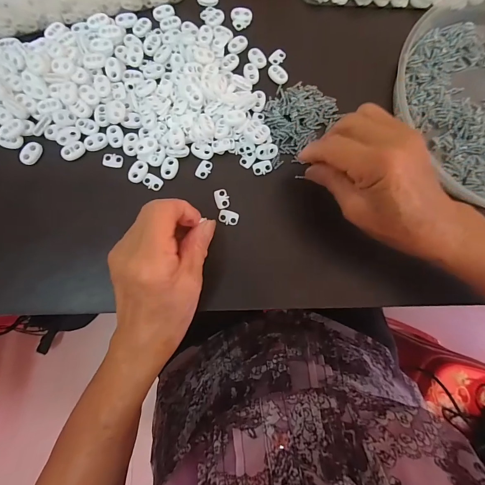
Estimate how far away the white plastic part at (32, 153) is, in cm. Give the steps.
Endpoints: (19, 153), (42, 153)
True size ≈ 2.2 cm
Apparent size = 42 - 19 = 23 px
Focal length ≈ 300 px
Distance = focal length · true size / apparent size = 300 · 2.2 / 23 = 28.7 cm
